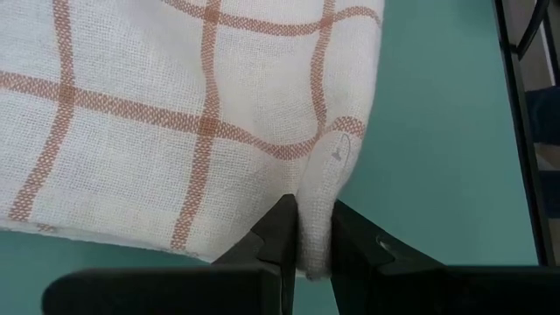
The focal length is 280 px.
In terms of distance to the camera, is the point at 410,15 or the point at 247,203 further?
the point at 410,15

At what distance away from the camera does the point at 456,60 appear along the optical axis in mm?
178

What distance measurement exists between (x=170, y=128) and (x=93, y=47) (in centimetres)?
4.4

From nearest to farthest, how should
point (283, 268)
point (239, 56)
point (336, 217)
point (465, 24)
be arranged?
point (283, 268)
point (336, 217)
point (239, 56)
point (465, 24)

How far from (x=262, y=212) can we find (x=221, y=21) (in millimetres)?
90

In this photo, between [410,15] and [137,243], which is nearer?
[137,243]

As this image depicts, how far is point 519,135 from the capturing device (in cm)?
18.5

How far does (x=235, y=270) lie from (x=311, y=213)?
5.5cm

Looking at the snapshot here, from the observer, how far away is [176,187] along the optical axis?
0.112 meters

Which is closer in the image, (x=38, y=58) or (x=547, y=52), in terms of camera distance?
(x=38, y=58)

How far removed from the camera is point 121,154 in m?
0.110

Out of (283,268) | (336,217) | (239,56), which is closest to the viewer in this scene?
(283,268)

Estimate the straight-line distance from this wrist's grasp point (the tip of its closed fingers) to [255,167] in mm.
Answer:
28

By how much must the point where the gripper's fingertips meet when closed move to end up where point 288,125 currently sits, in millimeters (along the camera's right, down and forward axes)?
(-8, -35, 16)

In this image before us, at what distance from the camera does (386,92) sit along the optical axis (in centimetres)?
15.9

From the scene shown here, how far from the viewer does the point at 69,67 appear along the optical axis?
110 millimetres

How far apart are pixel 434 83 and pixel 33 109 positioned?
0.653 ft

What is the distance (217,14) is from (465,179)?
6.47 inches

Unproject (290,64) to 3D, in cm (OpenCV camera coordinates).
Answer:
(0.4, -4.5, 13.2)

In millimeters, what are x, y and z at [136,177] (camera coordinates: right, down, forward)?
(-57, 6, 110)

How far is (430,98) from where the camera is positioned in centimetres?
16.8

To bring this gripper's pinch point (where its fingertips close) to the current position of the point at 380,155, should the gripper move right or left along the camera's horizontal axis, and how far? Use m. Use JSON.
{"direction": "right", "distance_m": 0.042}

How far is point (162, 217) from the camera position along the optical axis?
109mm

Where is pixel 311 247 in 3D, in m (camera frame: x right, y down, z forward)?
(0.009, 0.027, 0.087)

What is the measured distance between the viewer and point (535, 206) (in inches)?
7.05

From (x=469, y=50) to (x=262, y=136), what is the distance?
15.7 centimetres

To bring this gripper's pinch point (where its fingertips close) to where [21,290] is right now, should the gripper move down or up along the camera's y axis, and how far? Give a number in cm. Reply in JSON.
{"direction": "down", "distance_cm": 2.9}
